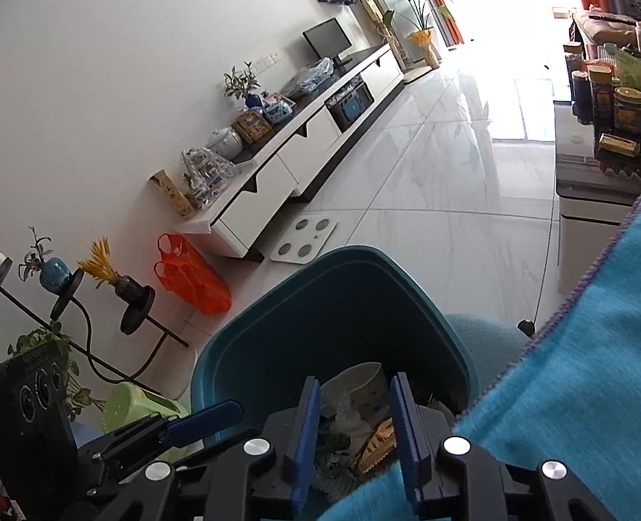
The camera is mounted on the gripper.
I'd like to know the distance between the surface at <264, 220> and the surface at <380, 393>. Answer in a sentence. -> My estimate is 140.7 centimetres.
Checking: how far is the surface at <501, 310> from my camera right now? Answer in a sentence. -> It's about 82.9 centimetres away.
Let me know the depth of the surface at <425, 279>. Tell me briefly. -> 104.8 centimetres.
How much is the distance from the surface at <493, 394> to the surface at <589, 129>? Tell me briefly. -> 88.9 centimetres or so.
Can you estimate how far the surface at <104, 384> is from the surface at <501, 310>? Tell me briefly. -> Around 176.4 centimetres.
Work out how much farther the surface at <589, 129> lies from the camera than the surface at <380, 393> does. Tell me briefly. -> Just about 27.7 centimetres.
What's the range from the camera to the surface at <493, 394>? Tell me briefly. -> Around 9.8 centimetres.
